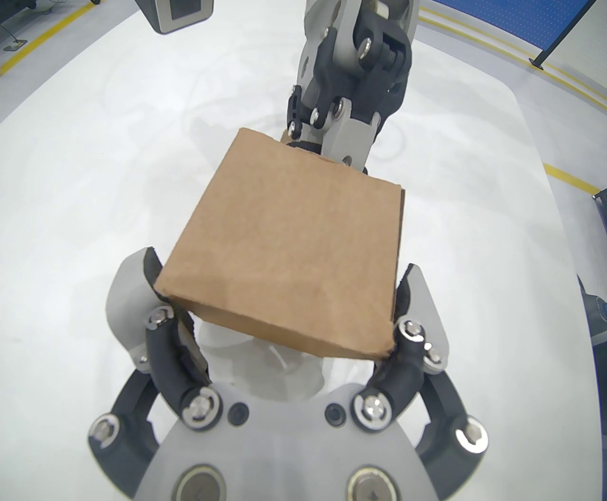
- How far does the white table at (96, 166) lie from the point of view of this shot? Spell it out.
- Seventeen centimetres.
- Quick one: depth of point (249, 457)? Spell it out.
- Five centimetres.
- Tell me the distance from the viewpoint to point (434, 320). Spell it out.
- Nine centimetres.
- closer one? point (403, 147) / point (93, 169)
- Point (93, 169).
